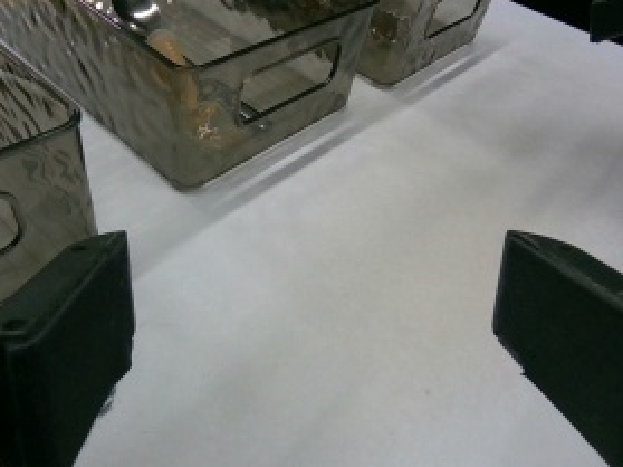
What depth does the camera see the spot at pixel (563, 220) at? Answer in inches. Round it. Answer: 12 in
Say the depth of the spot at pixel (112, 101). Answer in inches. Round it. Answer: 10 in
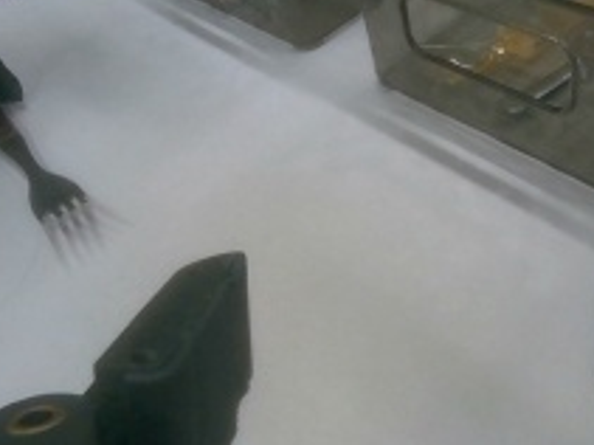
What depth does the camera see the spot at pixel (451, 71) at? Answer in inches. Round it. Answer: 10 in
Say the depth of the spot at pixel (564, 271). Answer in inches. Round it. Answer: 8 in
